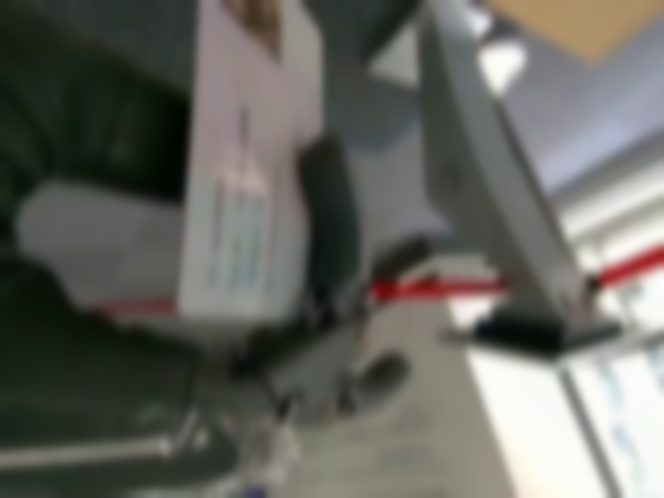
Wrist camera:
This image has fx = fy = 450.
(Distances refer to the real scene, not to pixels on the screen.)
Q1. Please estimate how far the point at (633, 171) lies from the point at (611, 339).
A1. 8.2ft

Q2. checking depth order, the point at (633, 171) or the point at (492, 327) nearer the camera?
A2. the point at (492, 327)

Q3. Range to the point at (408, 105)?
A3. 5.8ft

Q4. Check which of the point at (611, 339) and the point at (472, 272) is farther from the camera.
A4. the point at (472, 272)

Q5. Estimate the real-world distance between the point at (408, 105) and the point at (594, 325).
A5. 3.5ft

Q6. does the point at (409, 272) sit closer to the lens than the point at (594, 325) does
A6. no

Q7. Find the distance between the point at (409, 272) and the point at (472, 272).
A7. 1.6ft

